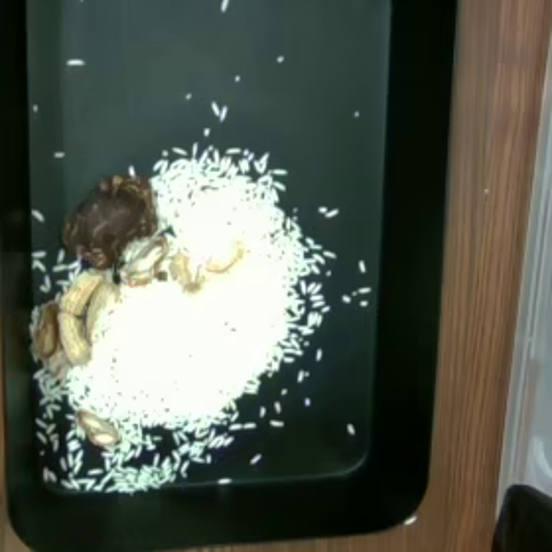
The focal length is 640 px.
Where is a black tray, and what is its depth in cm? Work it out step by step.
Location: (209, 517)
Edge pixels: (0, 248), (442, 248)
Span in pixels = 442 - 0 = 442 px
Physical span ≈ 21.0 cm
Depth = focal length · physical span / span in pixels = 640 · 21.0 / 442 = 30.4 cm
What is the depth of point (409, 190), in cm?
31.0
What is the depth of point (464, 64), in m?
0.309
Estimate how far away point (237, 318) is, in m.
0.305
